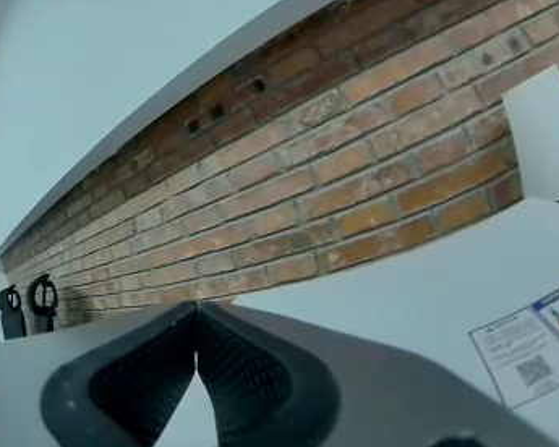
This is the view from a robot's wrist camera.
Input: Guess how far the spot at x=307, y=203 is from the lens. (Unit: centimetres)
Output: 53.2
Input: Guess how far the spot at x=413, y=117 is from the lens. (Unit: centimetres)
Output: 44.7
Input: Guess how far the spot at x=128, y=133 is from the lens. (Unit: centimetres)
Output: 51.8
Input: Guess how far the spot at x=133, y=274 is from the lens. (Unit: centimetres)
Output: 71.9
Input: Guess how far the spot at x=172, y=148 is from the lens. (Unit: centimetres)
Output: 58.2
